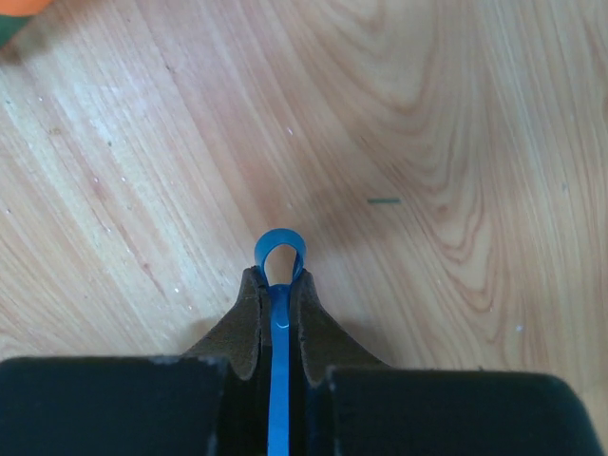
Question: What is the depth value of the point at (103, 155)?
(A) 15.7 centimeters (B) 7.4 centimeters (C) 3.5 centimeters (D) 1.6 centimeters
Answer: A

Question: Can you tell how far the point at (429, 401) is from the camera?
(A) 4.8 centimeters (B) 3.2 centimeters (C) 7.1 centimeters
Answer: B

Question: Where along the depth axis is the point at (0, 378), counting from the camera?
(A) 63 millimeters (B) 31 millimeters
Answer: B

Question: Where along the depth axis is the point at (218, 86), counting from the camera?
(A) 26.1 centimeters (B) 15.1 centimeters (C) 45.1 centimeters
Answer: B

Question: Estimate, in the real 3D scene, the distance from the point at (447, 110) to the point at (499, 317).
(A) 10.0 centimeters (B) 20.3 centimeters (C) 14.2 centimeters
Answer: A

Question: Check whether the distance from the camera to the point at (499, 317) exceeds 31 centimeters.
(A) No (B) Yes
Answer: A

